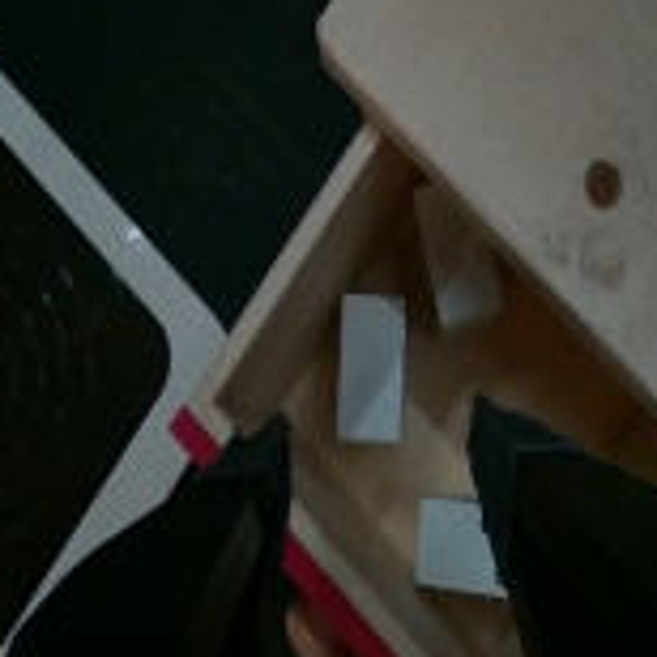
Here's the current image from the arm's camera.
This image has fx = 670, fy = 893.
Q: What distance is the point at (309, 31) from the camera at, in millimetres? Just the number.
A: 256
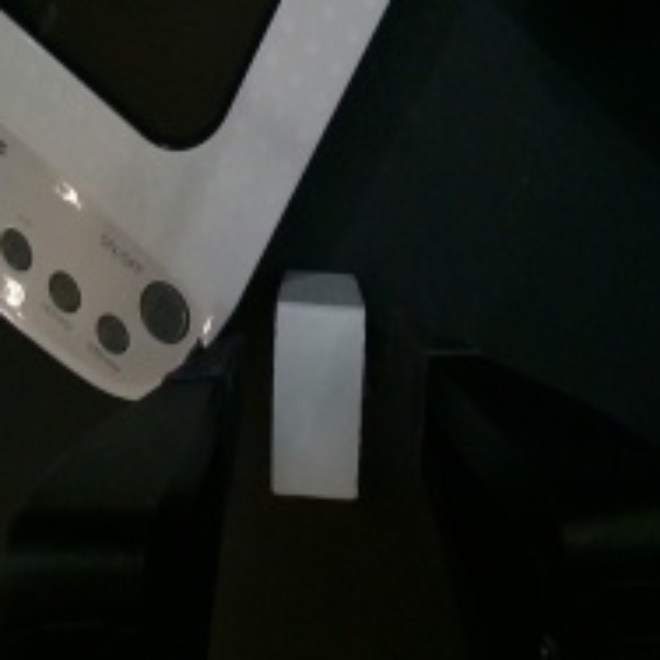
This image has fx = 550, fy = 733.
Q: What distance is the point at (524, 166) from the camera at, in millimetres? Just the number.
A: 141
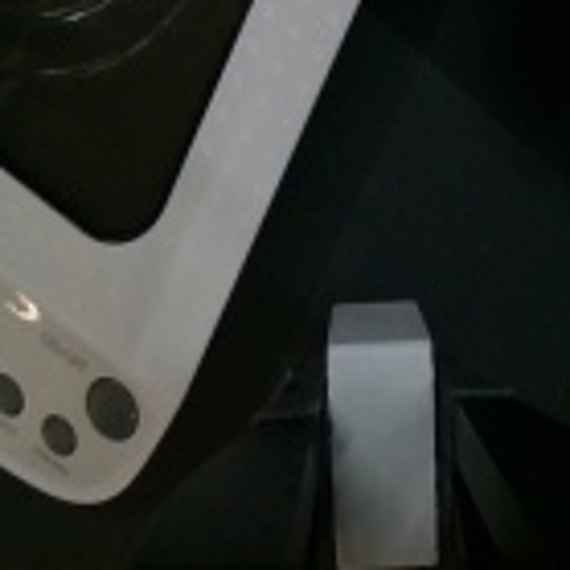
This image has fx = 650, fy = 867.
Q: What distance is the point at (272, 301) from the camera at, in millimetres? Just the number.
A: 166
